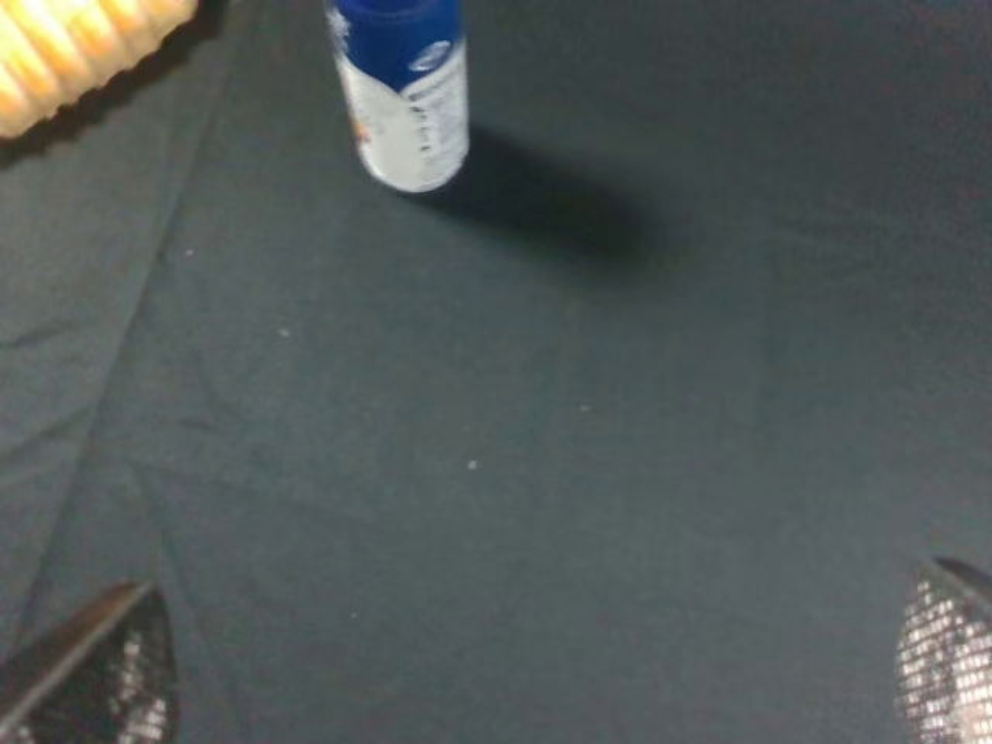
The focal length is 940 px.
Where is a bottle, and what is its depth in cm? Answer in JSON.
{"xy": [397, 47], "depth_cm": 34.7}
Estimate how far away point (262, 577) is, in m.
0.424
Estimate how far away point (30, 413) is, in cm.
43.4
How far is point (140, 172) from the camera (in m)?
0.463
